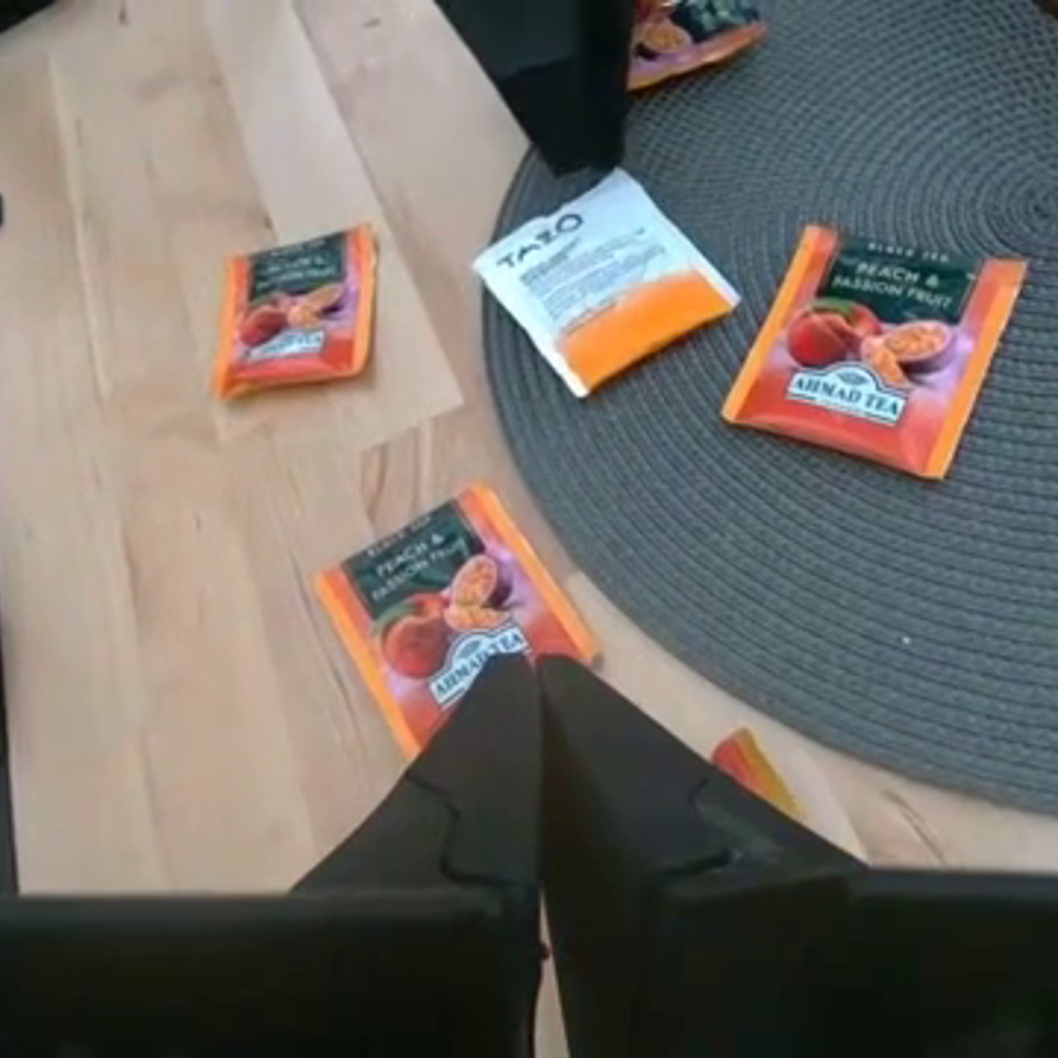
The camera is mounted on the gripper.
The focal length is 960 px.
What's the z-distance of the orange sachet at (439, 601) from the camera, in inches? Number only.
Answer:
11.7
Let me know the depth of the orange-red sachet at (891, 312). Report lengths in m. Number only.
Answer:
0.289
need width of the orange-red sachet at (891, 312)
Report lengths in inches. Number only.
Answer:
2.5
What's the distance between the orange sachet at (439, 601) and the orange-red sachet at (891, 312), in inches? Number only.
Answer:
6.5
